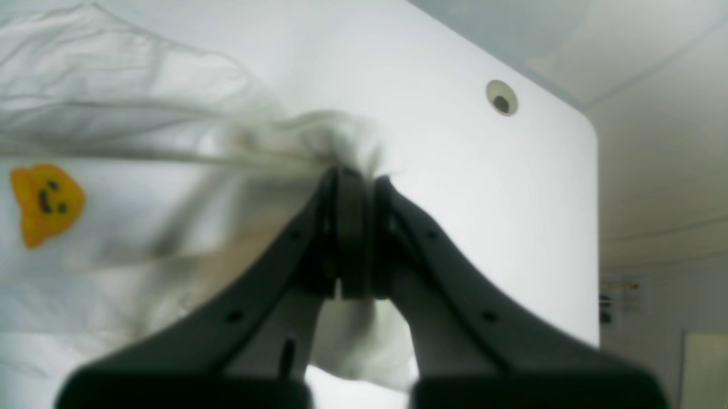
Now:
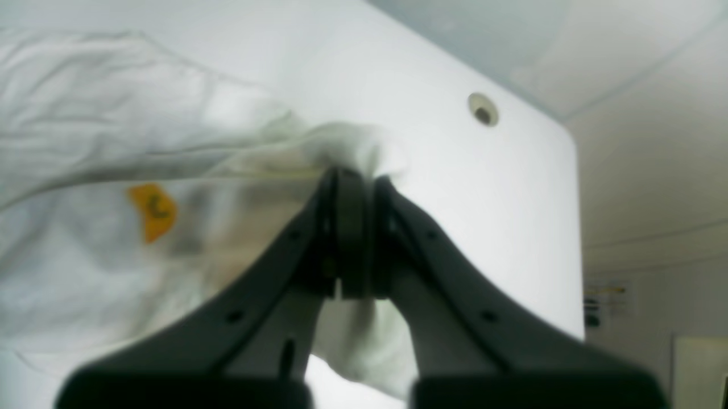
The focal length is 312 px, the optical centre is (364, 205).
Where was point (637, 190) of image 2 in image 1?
[656, 183]
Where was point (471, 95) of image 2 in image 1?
[489, 83]
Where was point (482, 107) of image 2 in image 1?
[500, 95]
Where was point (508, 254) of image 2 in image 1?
[525, 247]
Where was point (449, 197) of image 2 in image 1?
[465, 187]
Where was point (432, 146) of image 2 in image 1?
[448, 135]
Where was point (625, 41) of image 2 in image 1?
[652, 26]
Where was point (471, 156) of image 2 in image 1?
[488, 146]
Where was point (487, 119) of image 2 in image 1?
[505, 108]
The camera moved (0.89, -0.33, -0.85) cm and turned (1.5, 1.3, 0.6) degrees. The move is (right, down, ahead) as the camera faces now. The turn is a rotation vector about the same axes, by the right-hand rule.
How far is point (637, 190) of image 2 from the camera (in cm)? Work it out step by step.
In image 1: (656, 183)
Lens distortion: small
With the camera's turn undone = (656, 183) rotated by (-1.5, -1.3, -0.6) degrees = (642, 189)
Parallax in x = 642 - 637 = 5 px, too small to triangulate
Estimated depth ≈ 80.1 cm
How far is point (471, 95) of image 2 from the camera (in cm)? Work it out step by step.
In image 1: (489, 83)
Lens distortion: small
With the camera's turn undone = (489, 83) rotated by (-1.5, -1.3, -0.6) degrees = (478, 92)
Parallax in x = 478 - 471 = 7 px, too small to triangulate
Estimated depth ≈ 50.6 cm
